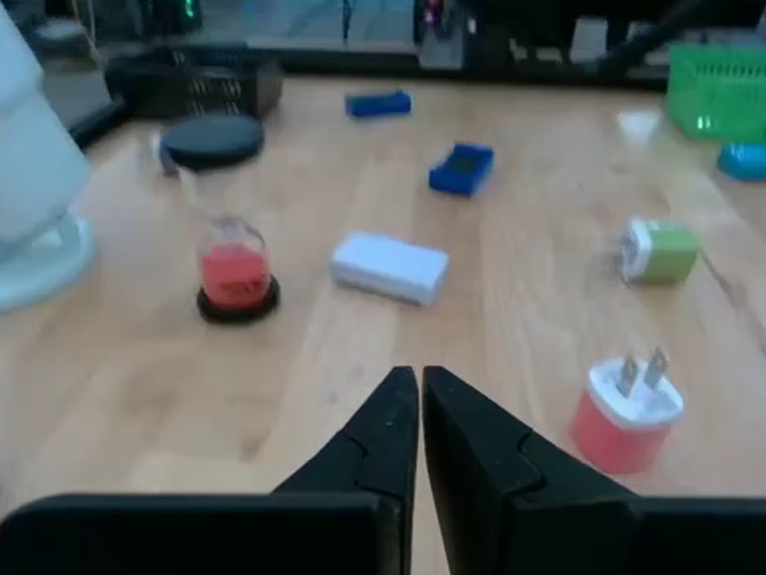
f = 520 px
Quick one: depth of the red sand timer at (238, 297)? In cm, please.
Its depth is about 26.9 cm.

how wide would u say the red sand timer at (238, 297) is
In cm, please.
I'd say 3.4 cm.

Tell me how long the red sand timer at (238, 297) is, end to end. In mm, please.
Estimated 54 mm.

